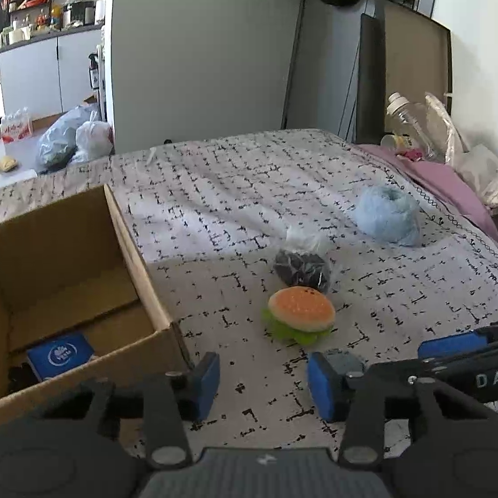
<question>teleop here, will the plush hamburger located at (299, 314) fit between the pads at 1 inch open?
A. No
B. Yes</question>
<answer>A</answer>
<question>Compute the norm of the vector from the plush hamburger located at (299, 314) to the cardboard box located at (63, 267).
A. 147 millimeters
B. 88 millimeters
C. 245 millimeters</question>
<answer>C</answer>
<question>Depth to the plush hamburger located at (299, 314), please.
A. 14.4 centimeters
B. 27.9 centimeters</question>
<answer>B</answer>
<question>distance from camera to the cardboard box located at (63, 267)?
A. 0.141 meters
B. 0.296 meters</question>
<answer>B</answer>
